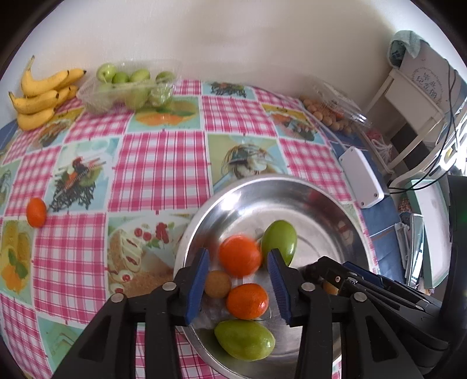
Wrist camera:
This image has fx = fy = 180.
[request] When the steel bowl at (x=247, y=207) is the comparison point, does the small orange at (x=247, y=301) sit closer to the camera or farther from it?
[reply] closer
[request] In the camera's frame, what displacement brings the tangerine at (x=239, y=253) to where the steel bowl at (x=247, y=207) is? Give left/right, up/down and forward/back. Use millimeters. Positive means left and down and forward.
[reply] [-10, -40, +47]
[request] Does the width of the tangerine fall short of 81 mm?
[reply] Yes.
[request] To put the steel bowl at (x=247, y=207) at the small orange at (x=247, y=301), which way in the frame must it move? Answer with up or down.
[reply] down
